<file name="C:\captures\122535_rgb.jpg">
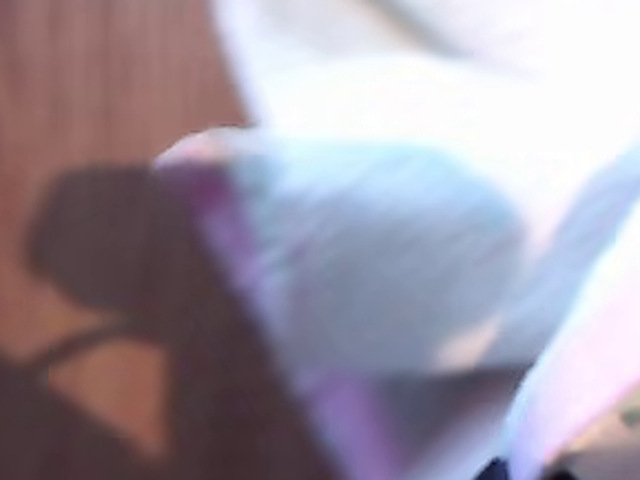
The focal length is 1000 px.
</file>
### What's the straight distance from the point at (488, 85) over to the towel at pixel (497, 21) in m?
0.014

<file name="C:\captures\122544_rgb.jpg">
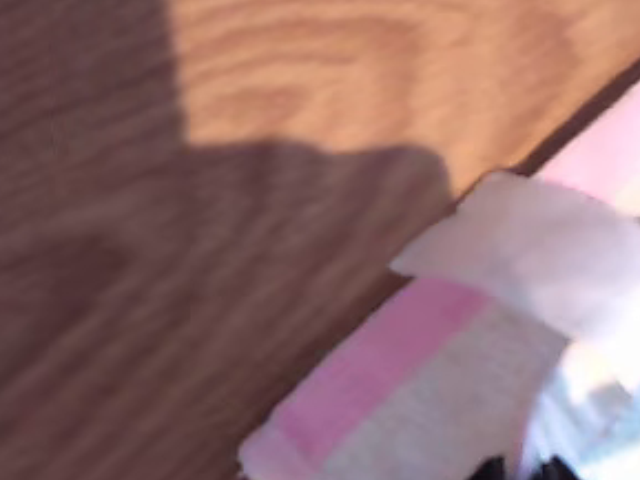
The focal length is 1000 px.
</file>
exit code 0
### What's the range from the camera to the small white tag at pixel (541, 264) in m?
0.153

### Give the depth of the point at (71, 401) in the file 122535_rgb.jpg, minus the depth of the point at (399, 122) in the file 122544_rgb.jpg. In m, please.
0.045

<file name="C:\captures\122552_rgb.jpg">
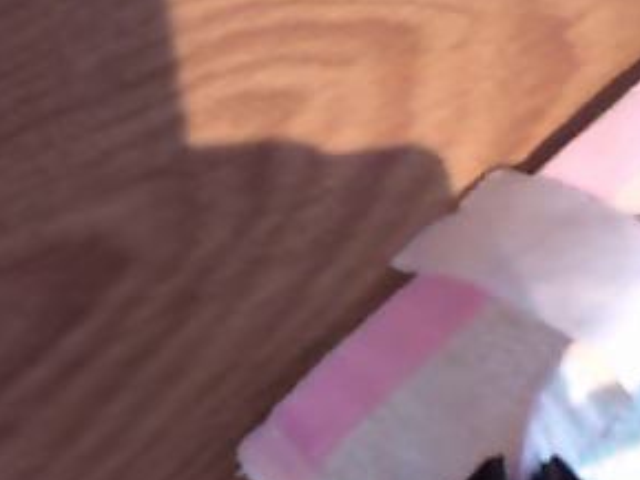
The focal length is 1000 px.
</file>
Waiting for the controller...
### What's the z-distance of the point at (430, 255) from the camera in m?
0.170

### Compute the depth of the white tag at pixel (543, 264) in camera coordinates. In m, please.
0.153

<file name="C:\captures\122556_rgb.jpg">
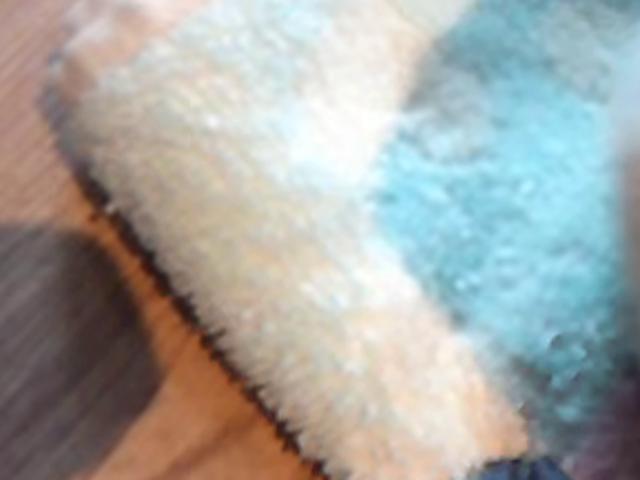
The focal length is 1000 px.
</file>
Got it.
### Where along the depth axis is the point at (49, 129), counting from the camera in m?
0.137

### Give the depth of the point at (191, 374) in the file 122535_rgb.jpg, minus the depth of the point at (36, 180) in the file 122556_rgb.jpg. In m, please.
0.083

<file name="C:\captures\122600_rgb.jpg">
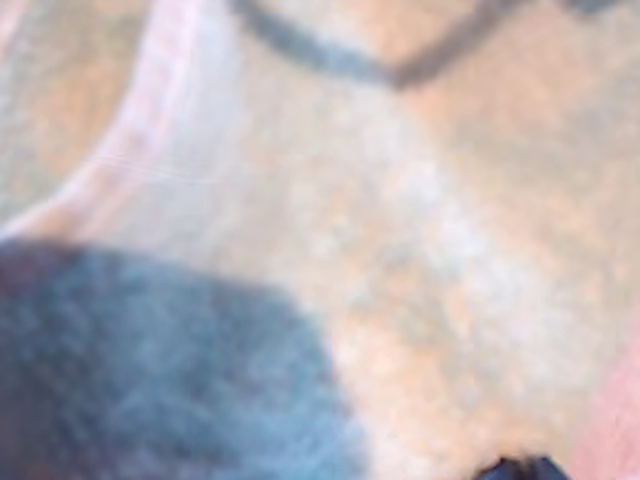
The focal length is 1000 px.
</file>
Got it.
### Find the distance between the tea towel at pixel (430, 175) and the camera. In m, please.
0.129

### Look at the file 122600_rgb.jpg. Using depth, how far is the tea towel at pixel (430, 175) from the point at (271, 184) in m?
0.022

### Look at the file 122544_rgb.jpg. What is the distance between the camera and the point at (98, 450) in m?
0.168

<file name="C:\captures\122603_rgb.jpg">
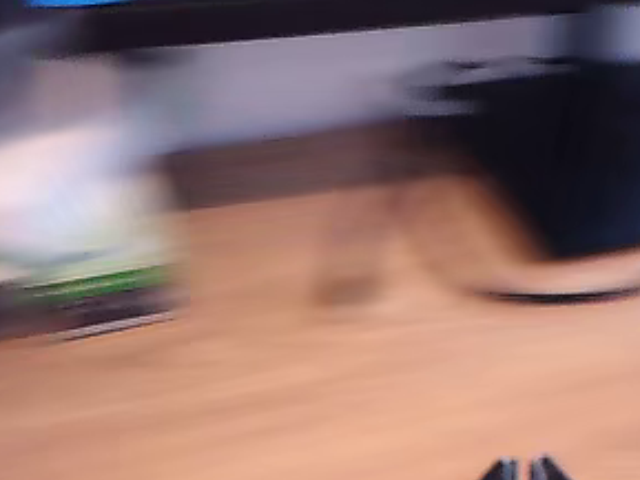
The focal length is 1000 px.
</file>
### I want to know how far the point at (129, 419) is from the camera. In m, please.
0.385

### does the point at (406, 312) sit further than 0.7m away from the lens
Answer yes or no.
no

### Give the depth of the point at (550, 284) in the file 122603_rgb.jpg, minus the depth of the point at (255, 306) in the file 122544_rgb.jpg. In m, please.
0.270

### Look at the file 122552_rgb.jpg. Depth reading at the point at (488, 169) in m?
0.180

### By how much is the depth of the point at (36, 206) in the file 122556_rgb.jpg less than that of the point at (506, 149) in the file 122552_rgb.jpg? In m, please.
0.047

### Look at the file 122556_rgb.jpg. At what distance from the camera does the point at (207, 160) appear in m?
0.122

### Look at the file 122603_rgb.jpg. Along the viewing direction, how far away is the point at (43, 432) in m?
0.383

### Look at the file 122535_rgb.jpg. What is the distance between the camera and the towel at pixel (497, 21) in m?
0.209

